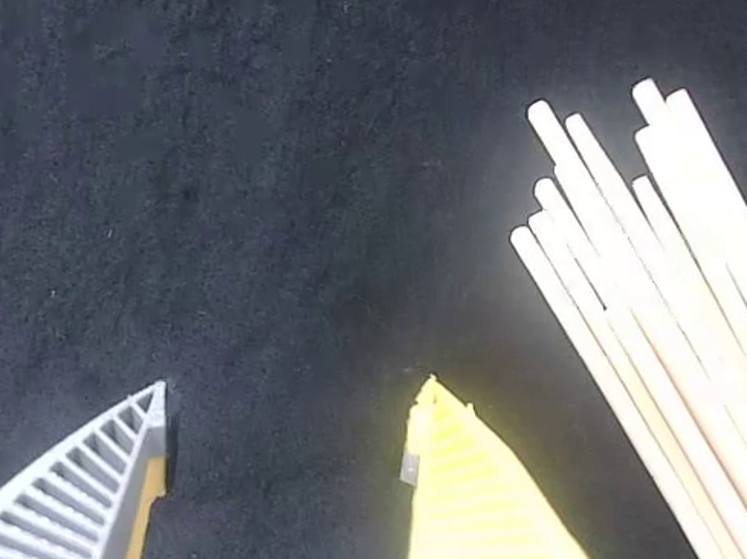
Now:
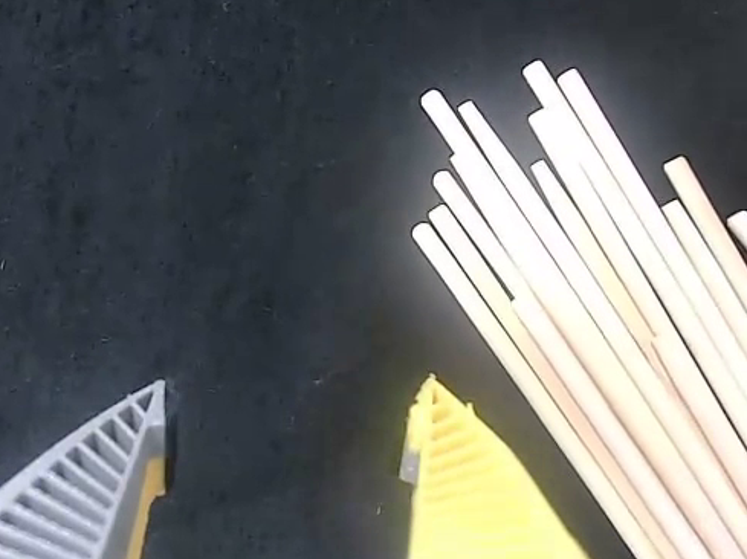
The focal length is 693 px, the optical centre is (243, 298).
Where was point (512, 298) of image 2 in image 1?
[605, 308]
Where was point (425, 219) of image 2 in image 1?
[524, 223]
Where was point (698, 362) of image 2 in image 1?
out of view
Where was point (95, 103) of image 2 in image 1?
[213, 90]
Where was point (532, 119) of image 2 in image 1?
[638, 136]
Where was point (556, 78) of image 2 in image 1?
[666, 97]
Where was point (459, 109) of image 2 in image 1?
[565, 121]
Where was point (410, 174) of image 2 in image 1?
[512, 182]
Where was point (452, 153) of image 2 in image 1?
[556, 163]
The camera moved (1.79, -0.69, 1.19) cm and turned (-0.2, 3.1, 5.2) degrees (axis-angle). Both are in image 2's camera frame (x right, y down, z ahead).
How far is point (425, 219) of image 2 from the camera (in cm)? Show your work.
Same point in image 1: (524, 223)
Lens distortion: small
With the camera's turn undone = (524, 223) rotated by (0.2, -3.1, -5.2) degrees = (474, 199)
Disparity in x = 474 - 425 = 49 px
Pixels from centre = 474 - 243 = 231 px
Depth = (focal length * move right - pixels from centre * move ahead) / disparity = (693 * 1.79 - 231 * 1.19) / 49 = (1240.47 - 274.89) / 49 = 965.58 / 49 = 19.7 cm
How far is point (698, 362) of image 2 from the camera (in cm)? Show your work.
Same point in image 1: out of view, so can't triangulate
Depth by eye ~ 18.9 cm
